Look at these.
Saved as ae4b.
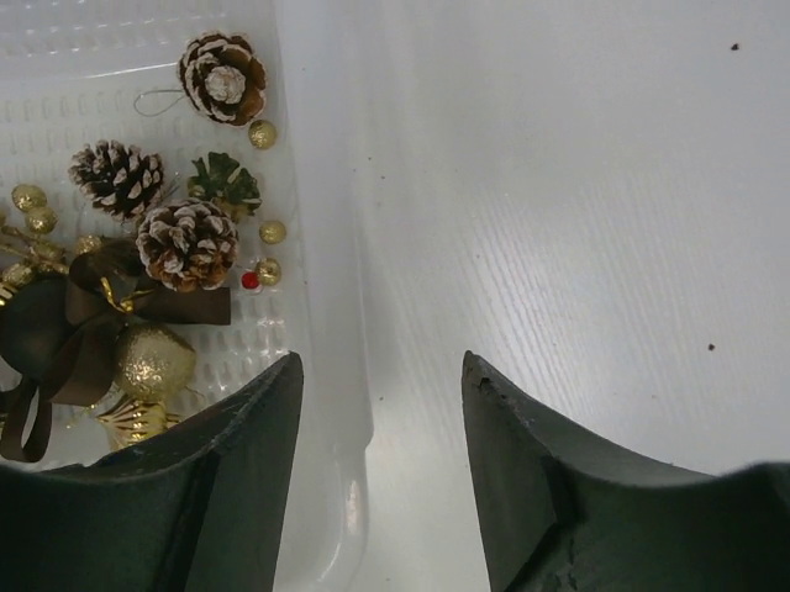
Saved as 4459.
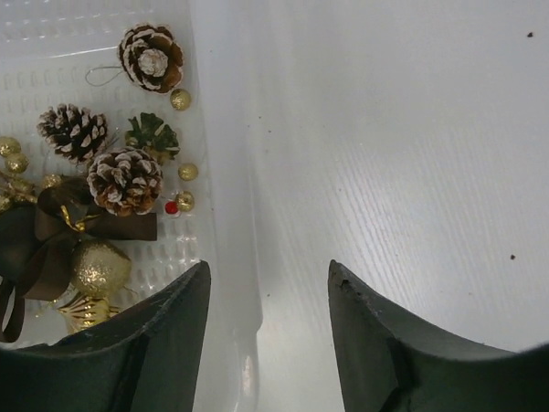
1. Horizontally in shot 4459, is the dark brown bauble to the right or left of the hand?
Left
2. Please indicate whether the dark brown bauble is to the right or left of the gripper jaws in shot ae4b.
Left
